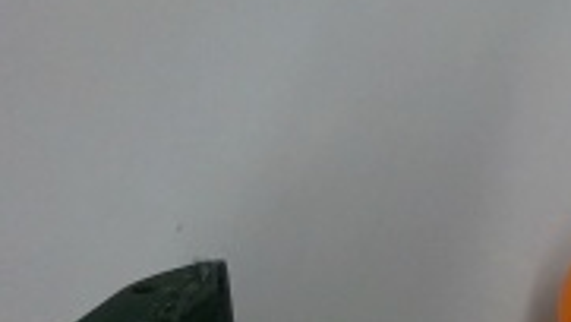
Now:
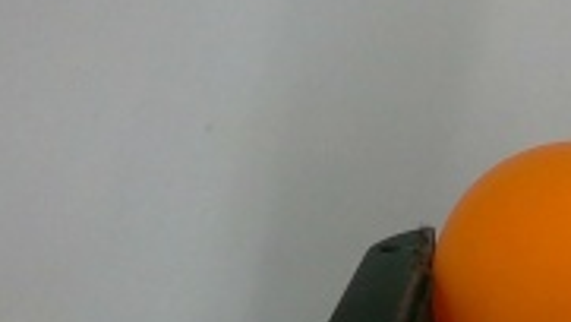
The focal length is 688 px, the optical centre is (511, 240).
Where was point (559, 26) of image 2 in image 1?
out of view
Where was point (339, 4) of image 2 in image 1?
[349, 104]
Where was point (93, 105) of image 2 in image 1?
[43, 184]
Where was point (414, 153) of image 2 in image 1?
[413, 287]
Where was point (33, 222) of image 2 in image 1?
out of view
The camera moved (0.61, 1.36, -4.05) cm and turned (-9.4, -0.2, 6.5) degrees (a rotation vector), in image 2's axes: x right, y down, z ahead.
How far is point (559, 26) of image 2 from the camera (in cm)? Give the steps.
Match in image 1: out of view, so can't triangulate
Depth ≈ 21.9 cm
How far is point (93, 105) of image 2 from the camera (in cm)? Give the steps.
Match in image 1: (43, 184)
Lens distortion: small
With the camera's turn undone = (43, 184) rotated by (9.4, 0.2, -6.5) degrees = (27, 123)
Shift in x = 27 - 93 = -66 px
Pixels from centre = 27 - 511 = -484 px
Depth = (focal length × move right - pixels from centre × move ahead) / shift = (688 × 0.61 - (-484) × (-4.05)) / (-66) = (419.68 - 1960.2) / (-66) = -1540.52 / (-66) = 23.3 cm
